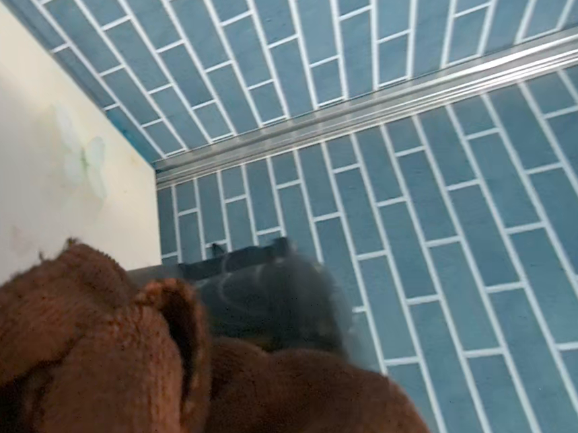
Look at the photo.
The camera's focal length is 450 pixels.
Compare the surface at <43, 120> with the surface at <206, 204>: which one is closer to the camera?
the surface at <43, 120>
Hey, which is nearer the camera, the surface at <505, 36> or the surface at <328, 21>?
the surface at <328, 21>
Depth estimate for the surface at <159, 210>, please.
28.2 inches
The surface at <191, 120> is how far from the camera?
25.9 inches
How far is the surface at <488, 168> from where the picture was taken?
26.3 inches
